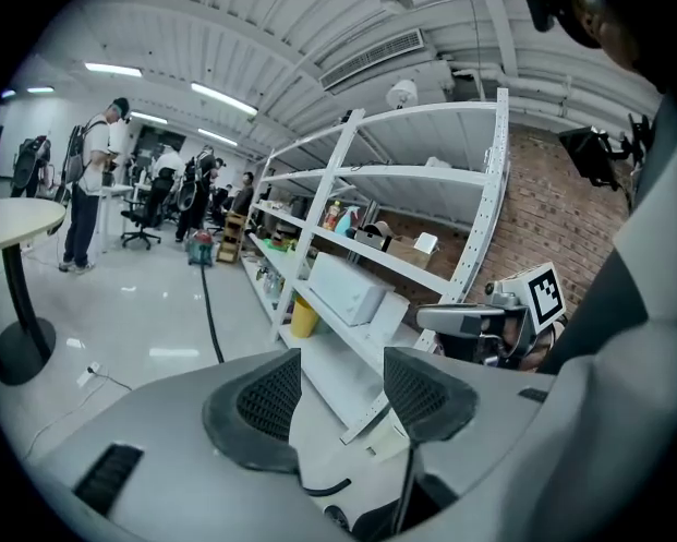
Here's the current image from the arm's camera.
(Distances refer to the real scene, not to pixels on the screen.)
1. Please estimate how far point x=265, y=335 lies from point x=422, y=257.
roughly 4.6 feet
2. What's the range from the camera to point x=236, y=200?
roughly 9.1 feet
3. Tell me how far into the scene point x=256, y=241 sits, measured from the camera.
roughly 6.7 feet
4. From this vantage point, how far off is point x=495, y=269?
roughly 2.9 feet
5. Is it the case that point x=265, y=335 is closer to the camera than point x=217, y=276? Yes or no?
yes
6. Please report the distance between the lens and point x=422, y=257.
roughly 2.2 feet
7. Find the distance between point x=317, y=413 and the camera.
roughly 2.8 feet
